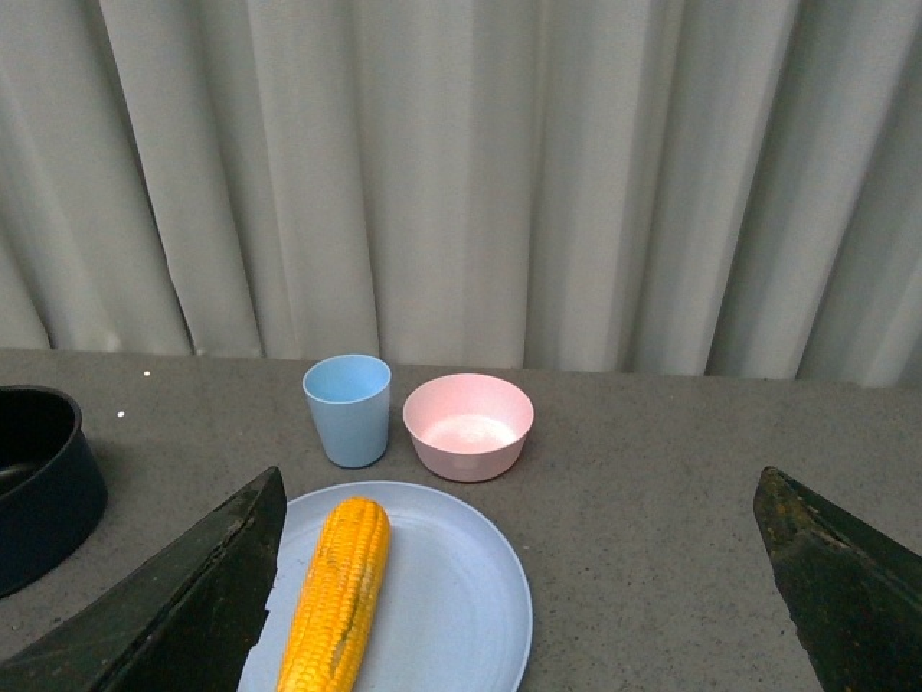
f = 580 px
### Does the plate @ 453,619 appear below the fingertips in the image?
Yes

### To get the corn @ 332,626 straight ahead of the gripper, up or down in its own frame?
Down

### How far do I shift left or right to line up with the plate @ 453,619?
Left by 14 mm

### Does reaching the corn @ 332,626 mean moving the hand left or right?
Left

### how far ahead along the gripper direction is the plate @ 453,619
171 mm

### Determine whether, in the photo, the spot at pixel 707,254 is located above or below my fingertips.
Above

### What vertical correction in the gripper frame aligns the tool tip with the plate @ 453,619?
Down by 283 mm

